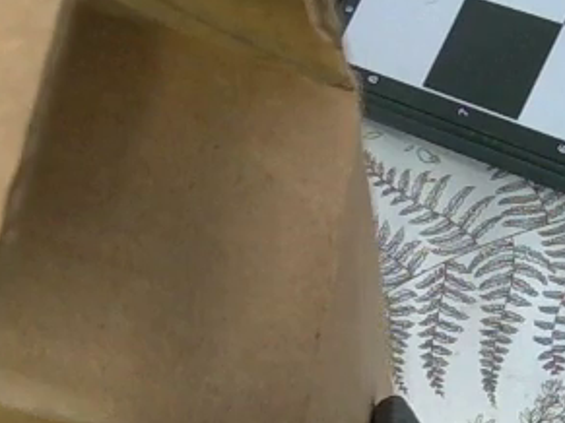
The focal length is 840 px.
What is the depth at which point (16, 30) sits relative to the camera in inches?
2.48

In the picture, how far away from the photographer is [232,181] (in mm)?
93

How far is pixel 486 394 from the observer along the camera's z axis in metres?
0.268

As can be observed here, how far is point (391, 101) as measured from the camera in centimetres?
29.0

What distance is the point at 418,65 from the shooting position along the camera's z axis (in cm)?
29.0

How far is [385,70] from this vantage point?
0.294 meters

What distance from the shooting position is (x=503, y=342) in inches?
10.66

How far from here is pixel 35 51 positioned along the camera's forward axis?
0.206 ft
